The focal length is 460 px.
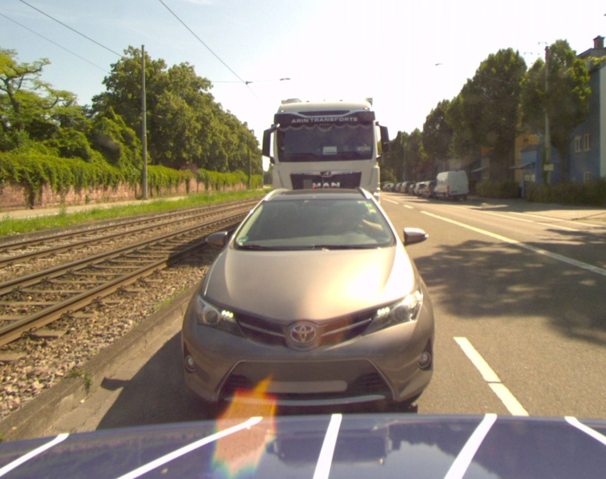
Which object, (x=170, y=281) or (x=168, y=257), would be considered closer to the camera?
(x=170, y=281)

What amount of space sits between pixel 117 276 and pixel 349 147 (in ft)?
20.1

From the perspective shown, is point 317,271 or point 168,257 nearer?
point 317,271

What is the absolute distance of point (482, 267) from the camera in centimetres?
831

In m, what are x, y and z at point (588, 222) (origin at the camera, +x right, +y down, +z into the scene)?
(11.54, -0.68, 17.61)

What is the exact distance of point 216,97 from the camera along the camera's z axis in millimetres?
63999

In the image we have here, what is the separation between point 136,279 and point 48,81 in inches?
1600

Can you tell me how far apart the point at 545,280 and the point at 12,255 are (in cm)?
1160

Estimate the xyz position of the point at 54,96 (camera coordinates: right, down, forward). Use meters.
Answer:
(-22.19, -12.96, 41.58)

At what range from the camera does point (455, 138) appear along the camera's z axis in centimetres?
5106

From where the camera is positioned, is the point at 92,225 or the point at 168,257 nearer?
the point at 168,257

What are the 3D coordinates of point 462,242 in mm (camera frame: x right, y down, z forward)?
(4122, 62, 11489)

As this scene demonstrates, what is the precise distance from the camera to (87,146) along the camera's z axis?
27.6 metres

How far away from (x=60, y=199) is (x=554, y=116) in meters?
29.8

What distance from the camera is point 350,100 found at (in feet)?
37.0

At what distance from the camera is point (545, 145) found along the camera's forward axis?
33253 millimetres

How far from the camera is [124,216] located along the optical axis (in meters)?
19.4

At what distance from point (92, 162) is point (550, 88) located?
98.3 feet

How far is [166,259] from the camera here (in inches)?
423

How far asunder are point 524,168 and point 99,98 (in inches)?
2651

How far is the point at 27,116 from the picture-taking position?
1749 inches

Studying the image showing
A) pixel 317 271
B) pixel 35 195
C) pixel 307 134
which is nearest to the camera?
pixel 317 271

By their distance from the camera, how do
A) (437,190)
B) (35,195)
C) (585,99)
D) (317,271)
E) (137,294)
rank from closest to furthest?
(317,271) → (137,294) → (35,195) → (585,99) → (437,190)
